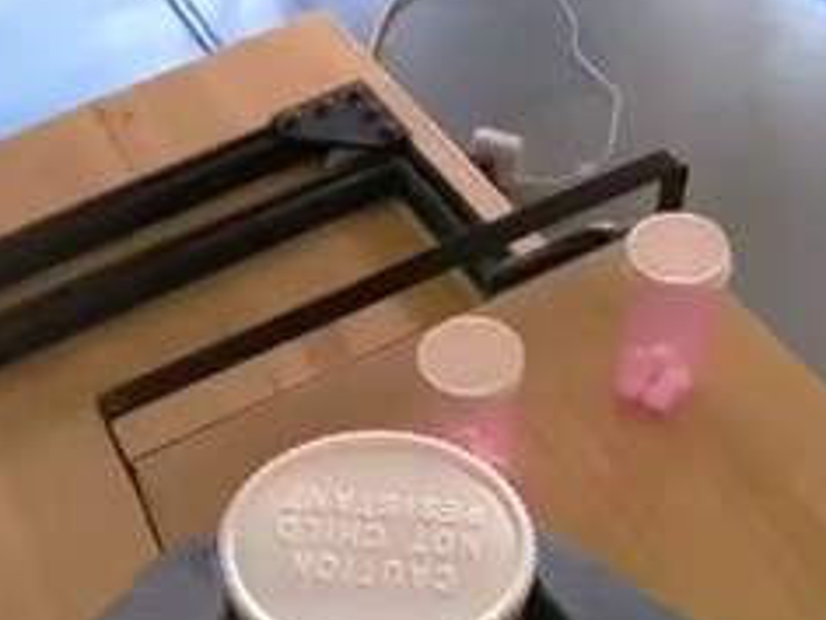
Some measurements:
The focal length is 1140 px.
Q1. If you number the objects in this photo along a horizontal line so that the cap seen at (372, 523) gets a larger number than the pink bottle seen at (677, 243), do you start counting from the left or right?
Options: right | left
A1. right

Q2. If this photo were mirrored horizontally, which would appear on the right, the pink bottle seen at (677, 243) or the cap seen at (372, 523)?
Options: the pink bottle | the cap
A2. the cap

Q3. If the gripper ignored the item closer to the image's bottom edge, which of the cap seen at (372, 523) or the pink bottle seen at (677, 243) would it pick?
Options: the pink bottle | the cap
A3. the pink bottle

